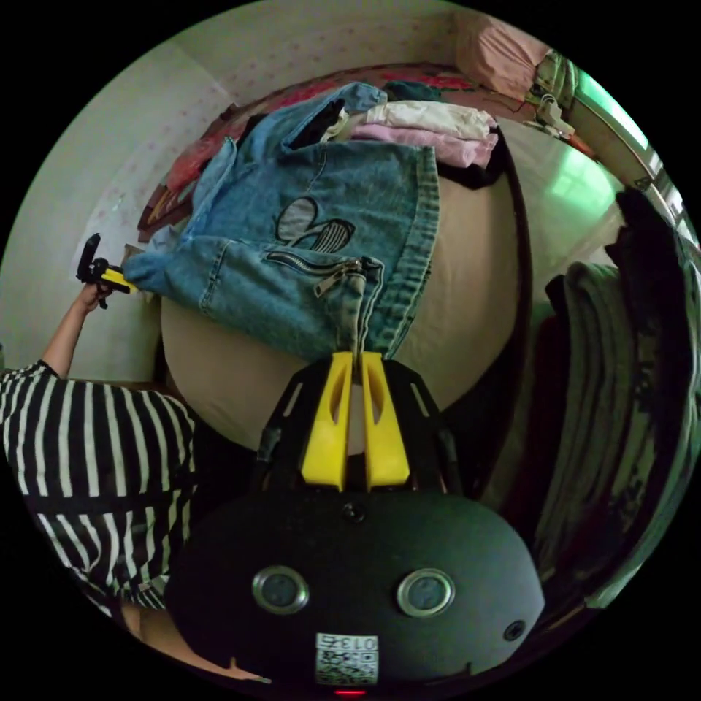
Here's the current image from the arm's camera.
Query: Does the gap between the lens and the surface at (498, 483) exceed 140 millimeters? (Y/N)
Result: Y
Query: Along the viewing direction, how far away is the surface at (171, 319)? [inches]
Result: The surface at (171, 319) sits about 14.9 inches away.
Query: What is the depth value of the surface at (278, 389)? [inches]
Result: Roughly 12.0 inches from the viewpoint.
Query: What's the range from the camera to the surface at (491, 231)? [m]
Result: I'd estimate 0.251 meters.
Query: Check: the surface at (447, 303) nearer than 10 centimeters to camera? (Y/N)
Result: N
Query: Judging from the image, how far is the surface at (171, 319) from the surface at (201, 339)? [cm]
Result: Estimated: 13.9 centimeters.
